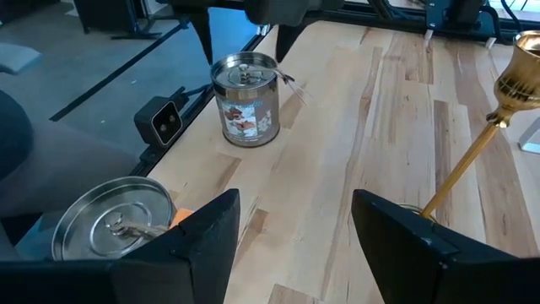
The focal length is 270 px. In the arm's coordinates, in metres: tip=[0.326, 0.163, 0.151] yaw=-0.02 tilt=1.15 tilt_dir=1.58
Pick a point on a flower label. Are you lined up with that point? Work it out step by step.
Flower label: at (241, 120)
Where the gripper would land if it went straight down: below the image
Offset right in the image ≈ -0.057 m
Offset up in the image ≈ 0.184 m
Image right, in the arm's axes = (cos(yaw), sin(yaw)) = (cos(-0.02), sin(-0.02)) = (1.000, -0.020)
Image up, in the arm's axes = (-sin(yaw), cos(yaw)) = (0.020, 1.000)
Move = offset right · image right + offset up · image up = -0.057 · (1.000, -0.020) + 0.184 · (0.020, 1.000) = (-0.053, 0.185) m
New position = tip + move = (0.326, 0.163) + (-0.053, 0.185) = (0.273, 0.348) m
Length of the move = √((-0.053)² + 0.185²) = 0.192 m
Lined up (within 0.02 m)? 0.192 ≥ 0.02, so no
